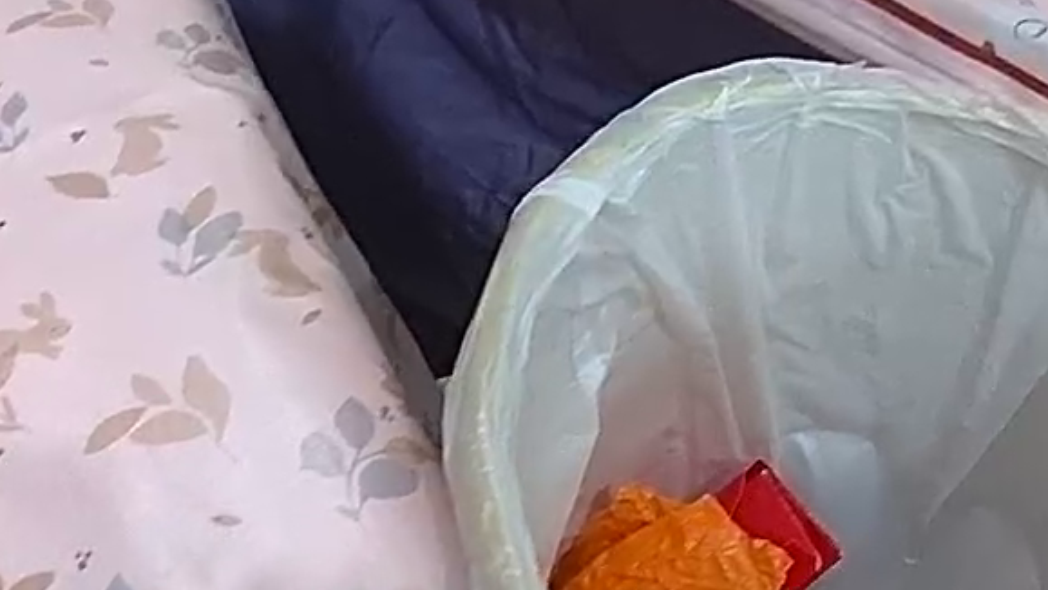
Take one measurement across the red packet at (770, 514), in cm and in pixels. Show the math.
True size ≈ 4.9 cm
Opposite edges: (740, 472), (816, 578)
Size in pixels = √((816 − 740)² + (578 − 472)²) = 130 px
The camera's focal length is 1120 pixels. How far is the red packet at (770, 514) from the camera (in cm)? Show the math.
Distance from the camera = focal length × true size ÷ size in pixels = 1120 × 4.9 ÷ 130 = 42.2 cm
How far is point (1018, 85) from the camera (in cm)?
31.1
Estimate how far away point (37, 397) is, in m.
0.237
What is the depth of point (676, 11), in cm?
54.0
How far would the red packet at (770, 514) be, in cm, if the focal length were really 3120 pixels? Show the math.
Distance from the camera = focal length × true size ÷ size in pixels = 3120 × 4.9 ÷ 130 = 117.6 cm
